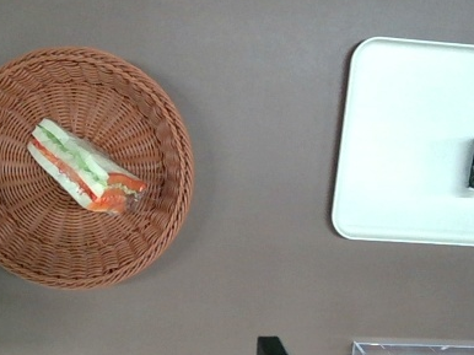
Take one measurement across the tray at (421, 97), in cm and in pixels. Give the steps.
Real span ≈ 26.3 cm
Opposite edges: (451, 243), (463, 45)
Span in the image = √((463 − 451)² + (243 − 45)²) = 198 px
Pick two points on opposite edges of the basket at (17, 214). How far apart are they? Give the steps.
Real span ≈ 29.0 cm
Opposite edges: (71, 47), (71, 288)
Span in the image = 288 − 47 = 241 px
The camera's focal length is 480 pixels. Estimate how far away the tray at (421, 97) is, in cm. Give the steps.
Depth = focal length × real span / span in the image = 480 × 26.3 / 198 = 63.8 cm
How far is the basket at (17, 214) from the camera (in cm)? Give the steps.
Depth = focal length × real span / span in the image = 480 × 29.0 / 241 = 57.8 cm
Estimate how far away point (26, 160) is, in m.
0.614
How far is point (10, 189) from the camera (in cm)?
61.5
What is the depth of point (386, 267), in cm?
65.6
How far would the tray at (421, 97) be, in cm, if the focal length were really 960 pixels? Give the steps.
Depth = focal length × real span / span in the image = 960 × 26.3 / 198 = 127.5 cm
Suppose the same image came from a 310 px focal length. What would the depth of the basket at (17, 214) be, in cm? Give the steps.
Depth = focal length × real span / span in the image = 310 × 29.0 / 241 = 37.3 cm
